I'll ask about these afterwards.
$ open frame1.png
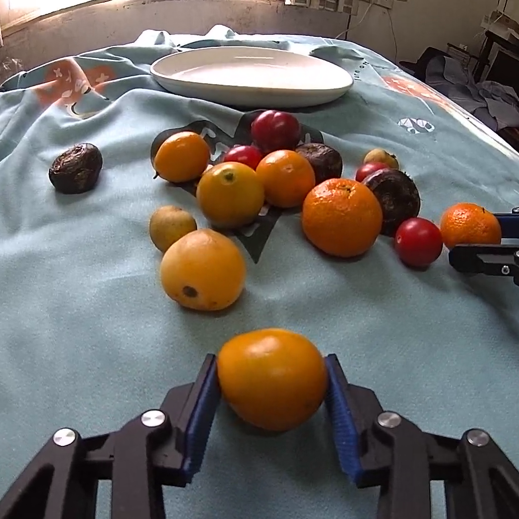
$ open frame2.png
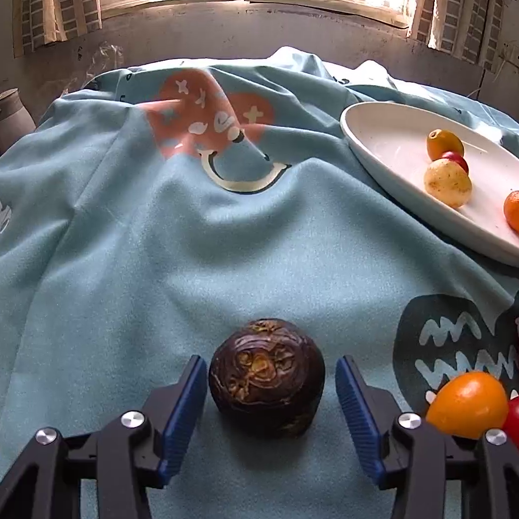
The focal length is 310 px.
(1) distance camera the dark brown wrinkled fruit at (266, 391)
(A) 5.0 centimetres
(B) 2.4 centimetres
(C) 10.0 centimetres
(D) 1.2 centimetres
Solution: (C)
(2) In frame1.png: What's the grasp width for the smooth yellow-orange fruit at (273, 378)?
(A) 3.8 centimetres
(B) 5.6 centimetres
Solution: (A)
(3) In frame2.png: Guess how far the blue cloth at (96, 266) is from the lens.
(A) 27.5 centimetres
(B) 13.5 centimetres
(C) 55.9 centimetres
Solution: (B)
